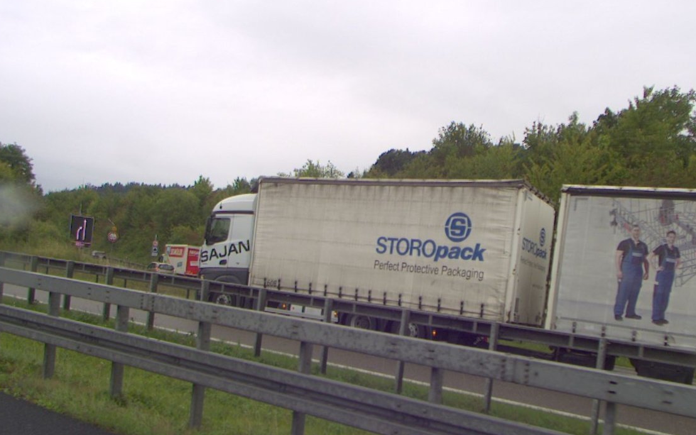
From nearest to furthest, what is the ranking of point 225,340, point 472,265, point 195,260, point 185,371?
point 185,371, point 225,340, point 472,265, point 195,260

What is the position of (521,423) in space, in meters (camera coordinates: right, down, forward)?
(2.13, 2.42, 7.30)

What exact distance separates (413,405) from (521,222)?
6935mm

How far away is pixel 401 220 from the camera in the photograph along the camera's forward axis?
1535cm

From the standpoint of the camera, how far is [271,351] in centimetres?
1135

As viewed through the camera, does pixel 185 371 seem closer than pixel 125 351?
Yes

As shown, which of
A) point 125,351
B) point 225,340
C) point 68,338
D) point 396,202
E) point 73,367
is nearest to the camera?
point 125,351

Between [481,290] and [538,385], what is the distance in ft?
32.5

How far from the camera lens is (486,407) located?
7.60 metres

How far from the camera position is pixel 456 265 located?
14.3 m

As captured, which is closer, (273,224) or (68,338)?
(68,338)

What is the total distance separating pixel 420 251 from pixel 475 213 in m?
1.60

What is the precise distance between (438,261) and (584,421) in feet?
24.2

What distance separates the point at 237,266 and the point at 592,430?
1271cm

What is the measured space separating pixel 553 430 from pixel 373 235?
9.16 meters

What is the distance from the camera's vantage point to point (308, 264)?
16.7 m

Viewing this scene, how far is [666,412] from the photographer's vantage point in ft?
12.0

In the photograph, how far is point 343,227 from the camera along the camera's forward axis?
16.3 meters

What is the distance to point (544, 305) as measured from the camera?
13595 mm

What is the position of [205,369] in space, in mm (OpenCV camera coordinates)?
(-1318, 1363, 5737)

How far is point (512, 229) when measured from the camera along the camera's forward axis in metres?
13.7

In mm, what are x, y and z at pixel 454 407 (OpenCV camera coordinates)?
(1377, 2345, 7697)

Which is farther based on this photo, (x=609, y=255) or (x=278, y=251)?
(x=278, y=251)
